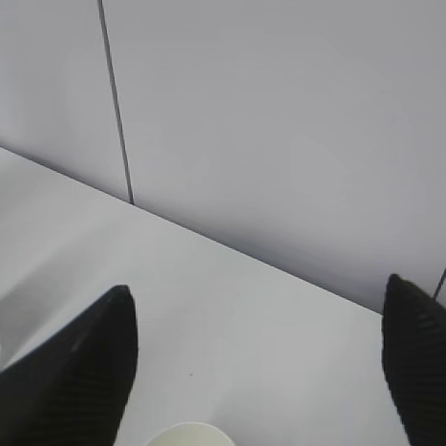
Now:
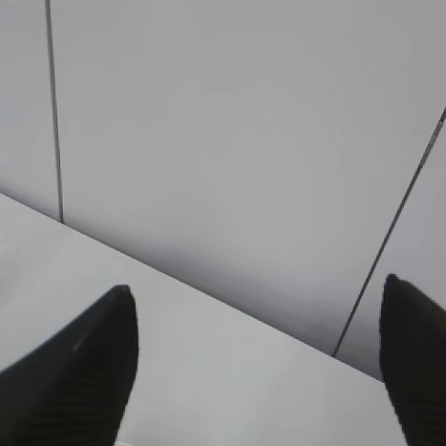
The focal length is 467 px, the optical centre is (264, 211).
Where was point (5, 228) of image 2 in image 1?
[79, 212]
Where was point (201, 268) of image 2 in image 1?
[271, 242]
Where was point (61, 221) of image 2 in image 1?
[131, 202]
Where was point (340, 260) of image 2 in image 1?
[422, 226]
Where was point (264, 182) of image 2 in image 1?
[332, 146]
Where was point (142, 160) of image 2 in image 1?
[204, 134]
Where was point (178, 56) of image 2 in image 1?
[232, 17]
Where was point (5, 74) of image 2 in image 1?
[65, 58]
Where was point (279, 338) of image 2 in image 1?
[357, 312]
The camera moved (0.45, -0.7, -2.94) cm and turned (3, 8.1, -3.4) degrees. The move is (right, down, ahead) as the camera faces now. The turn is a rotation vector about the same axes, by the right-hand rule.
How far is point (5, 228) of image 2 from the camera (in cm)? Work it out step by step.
Match in image 1: (79, 212)
Lens distortion: small
With the camera's turn undone = (79, 212) rotated by (-3, -8.1, 3.4) degrees = (-3, 224)
Parallax in x = -3 - 5 = -8 px, too small to triangulate
Estimated depth ≈ 60.5 cm
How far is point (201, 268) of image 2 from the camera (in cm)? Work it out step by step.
Match in image 1: (271, 242)
Lens distortion: small
With the camera's turn undone = (271, 242) rotated by (-3, -8.1, 3.4) degrees = (202, 265)
Parallax in y = 265 - 268 = -3 px, too small to triangulate
Estimated depth ≈ 59.6 cm
